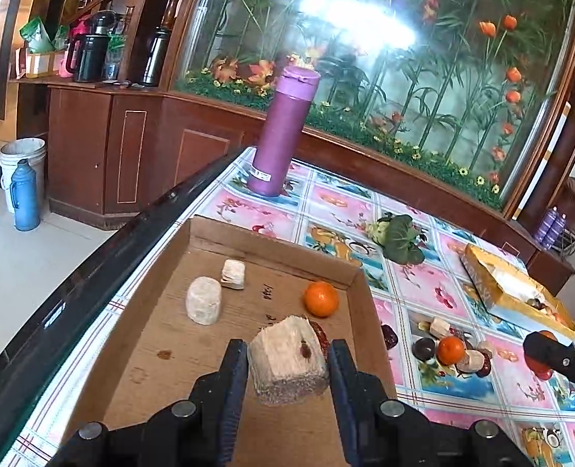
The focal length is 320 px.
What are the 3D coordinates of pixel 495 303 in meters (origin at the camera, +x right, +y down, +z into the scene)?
(0.345, 0.108, 0.433)

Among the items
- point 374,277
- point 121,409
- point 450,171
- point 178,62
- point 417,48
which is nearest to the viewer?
point 121,409

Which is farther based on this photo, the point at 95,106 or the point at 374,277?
the point at 95,106

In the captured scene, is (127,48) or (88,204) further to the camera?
(88,204)

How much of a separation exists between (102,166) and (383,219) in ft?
4.401

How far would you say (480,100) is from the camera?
1.238 metres

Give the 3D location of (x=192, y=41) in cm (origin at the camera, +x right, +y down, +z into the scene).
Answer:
(-43.6, -90.6, 122.9)

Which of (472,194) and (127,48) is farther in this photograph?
(472,194)

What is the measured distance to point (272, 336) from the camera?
11.0cm

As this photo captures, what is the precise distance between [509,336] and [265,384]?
50.1 cm

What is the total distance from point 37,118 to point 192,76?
110.9 centimetres

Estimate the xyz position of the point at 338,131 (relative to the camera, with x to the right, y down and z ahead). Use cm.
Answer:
(22.8, -46.6, 137.8)

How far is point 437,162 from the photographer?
1.400 metres

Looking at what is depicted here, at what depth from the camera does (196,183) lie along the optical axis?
48.3cm

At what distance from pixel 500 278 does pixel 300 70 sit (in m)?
0.561

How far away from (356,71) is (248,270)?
124.6 cm

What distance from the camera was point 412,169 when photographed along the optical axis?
53.85 inches

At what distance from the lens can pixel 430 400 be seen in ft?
0.850

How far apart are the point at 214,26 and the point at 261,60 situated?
0.293 meters

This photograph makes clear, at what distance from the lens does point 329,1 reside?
1.101 m

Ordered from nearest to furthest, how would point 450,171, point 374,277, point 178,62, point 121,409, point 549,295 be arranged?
point 121,409, point 374,277, point 549,295, point 178,62, point 450,171

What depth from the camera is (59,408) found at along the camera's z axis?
5.90 inches

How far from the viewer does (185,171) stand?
1.468 metres
